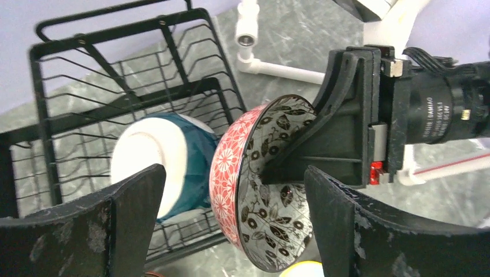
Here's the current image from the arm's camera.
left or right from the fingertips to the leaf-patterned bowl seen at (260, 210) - right
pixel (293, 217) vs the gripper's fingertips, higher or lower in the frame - lower
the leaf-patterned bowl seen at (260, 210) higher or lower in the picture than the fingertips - lower
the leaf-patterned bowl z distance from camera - 0.200 m
